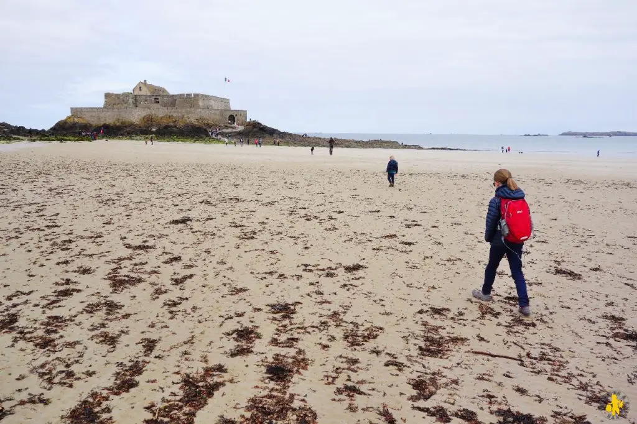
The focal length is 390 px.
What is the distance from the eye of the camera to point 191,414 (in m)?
3.19

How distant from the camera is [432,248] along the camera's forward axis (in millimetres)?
7758

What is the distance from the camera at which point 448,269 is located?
6.73m

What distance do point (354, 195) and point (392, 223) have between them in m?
4.13

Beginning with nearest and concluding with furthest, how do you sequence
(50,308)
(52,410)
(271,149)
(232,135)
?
(52,410) → (50,308) → (271,149) → (232,135)

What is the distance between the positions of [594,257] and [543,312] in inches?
123

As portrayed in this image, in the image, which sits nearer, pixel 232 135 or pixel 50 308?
pixel 50 308

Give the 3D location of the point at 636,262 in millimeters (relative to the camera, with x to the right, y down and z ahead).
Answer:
(5913, 931, 7211)

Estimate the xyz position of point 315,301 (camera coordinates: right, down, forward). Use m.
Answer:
(-0.04, 1.24, 5.37)

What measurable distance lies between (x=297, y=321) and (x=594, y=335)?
355 centimetres

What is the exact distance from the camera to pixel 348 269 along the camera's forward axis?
6.59 metres

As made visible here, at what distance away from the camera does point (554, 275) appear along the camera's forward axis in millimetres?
6543

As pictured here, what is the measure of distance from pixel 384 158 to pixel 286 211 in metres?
24.9

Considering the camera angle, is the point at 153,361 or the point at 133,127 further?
the point at 133,127

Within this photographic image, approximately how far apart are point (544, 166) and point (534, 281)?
26903mm

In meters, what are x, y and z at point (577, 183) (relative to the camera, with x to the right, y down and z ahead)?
(12.25, -1.37, 18.34)

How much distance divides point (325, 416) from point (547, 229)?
8470 mm

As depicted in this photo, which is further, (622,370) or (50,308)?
(50,308)

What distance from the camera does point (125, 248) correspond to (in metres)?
7.37

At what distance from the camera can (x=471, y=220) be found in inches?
407

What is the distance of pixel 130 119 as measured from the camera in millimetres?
64125

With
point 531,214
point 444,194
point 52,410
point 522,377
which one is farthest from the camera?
point 444,194

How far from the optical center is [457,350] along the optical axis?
4.25 metres
